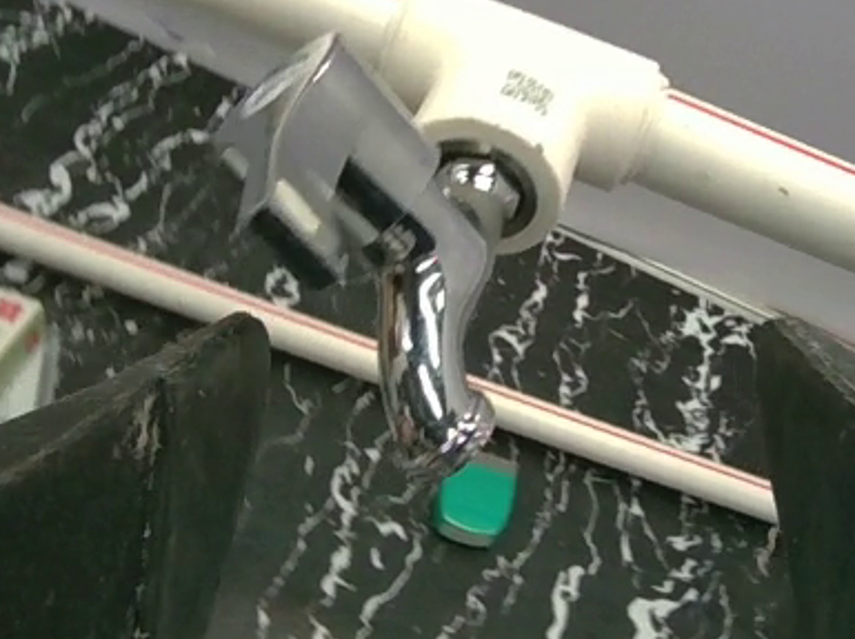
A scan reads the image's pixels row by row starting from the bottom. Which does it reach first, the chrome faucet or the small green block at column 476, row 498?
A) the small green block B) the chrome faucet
A
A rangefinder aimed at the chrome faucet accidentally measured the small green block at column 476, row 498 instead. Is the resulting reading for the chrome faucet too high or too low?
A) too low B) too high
B
